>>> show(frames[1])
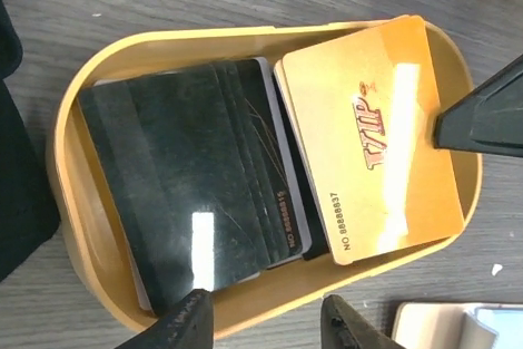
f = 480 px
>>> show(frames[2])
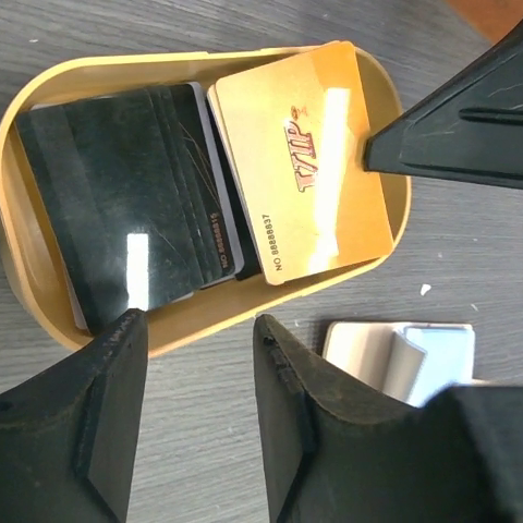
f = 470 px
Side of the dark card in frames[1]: left.
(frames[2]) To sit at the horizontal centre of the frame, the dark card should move right.
